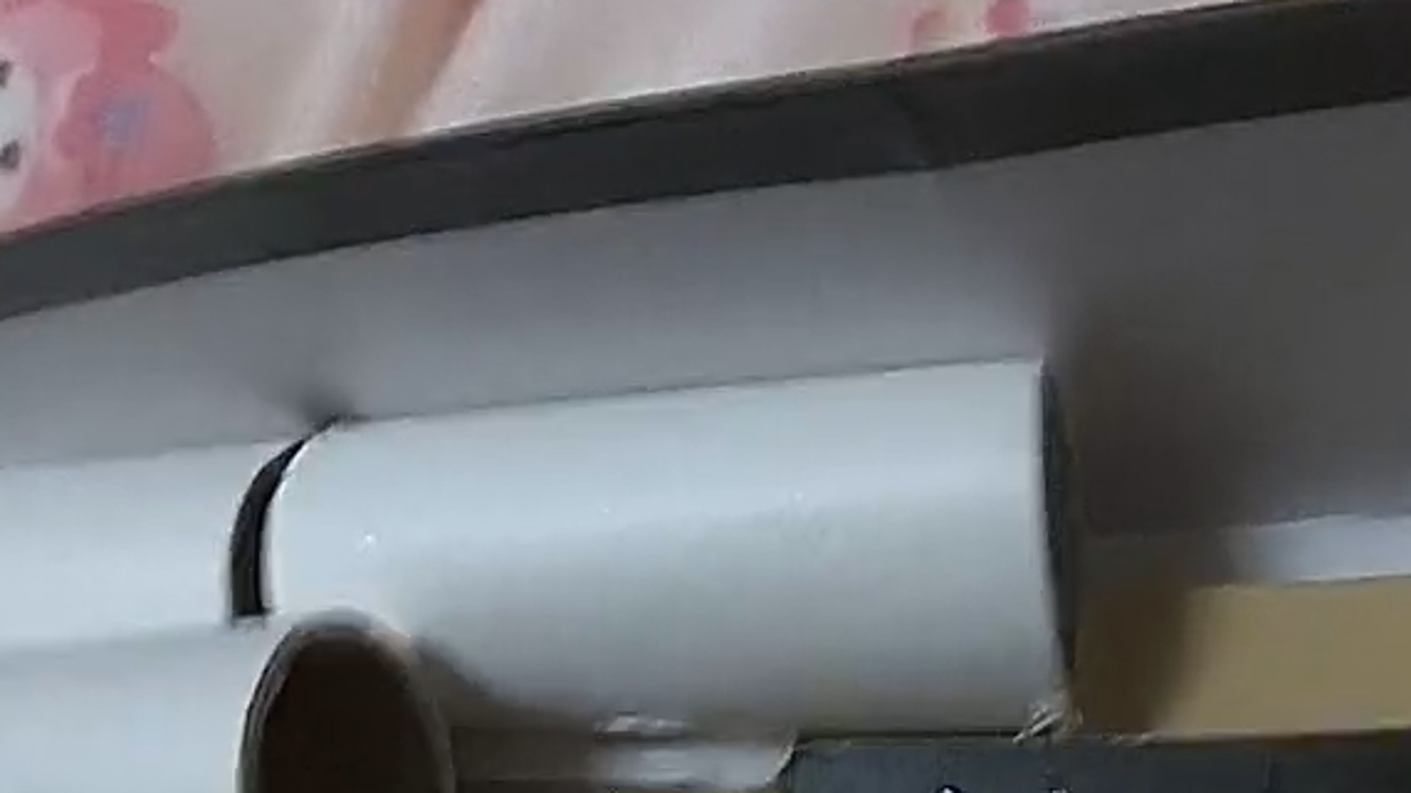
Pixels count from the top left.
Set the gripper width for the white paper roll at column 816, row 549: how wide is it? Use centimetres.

3.9 centimetres

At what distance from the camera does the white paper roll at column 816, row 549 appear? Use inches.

6.6 inches

